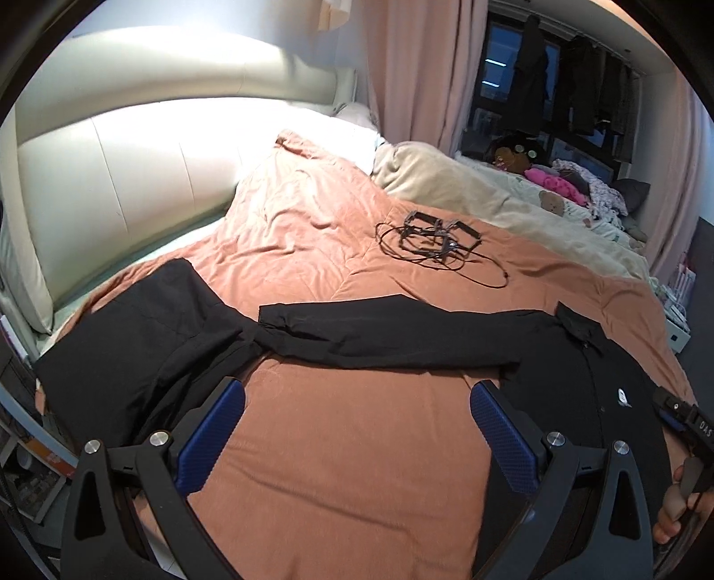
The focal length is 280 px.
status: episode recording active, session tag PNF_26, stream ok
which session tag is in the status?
PNF_26
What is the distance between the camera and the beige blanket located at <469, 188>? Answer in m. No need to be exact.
0.92 m
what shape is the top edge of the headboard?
Gently curved
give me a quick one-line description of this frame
A bed with a salmon-coloured cover has a black shirt and other dark fabric laid out on it, with a tangle of black cables behind and gripper jaws with blue pads in the foreground.
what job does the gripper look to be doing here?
Handling or folding clothes
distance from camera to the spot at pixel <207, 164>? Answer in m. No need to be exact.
0.66 m
